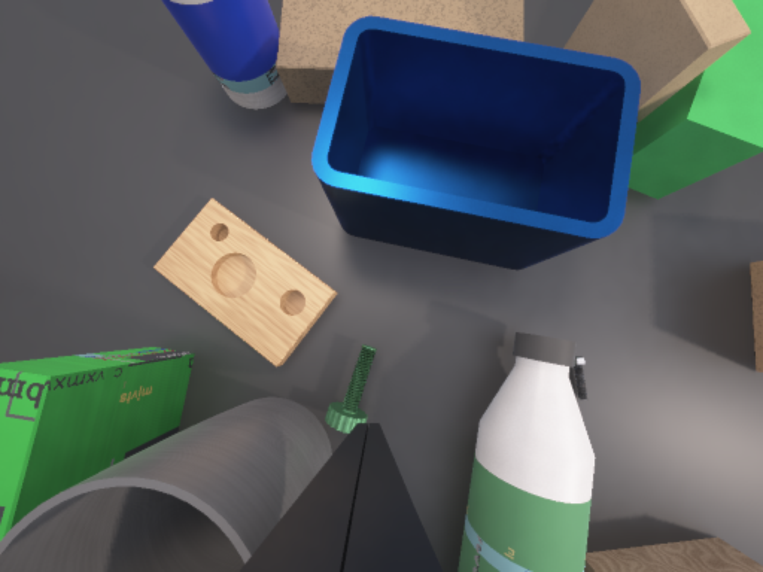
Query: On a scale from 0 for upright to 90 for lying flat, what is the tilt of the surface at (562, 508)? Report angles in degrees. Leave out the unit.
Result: 84
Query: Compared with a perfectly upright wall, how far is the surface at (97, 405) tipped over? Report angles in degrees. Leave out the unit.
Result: 0
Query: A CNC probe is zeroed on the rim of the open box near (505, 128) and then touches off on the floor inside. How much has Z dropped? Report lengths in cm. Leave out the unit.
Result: 6.9
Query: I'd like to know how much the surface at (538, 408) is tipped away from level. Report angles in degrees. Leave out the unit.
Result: 33
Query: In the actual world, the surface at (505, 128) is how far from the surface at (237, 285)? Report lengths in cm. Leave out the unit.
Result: 19.7
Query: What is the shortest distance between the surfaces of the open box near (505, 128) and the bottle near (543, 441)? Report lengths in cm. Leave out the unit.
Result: 4.2
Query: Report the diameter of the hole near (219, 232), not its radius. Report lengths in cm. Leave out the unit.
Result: 1.2
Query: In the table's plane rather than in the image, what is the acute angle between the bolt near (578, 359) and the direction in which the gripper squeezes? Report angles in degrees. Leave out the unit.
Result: 85
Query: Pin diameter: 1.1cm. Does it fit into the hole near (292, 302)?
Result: Yes
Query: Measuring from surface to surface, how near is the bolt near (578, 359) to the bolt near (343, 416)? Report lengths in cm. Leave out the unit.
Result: 12.2
